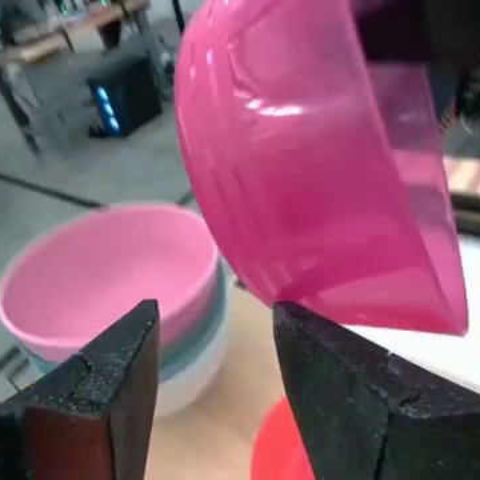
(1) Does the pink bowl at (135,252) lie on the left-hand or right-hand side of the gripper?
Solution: Should be left.
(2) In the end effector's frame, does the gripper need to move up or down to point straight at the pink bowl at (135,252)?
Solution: You'd move down.
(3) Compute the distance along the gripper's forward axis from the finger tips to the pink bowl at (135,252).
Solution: 242 mm or so.
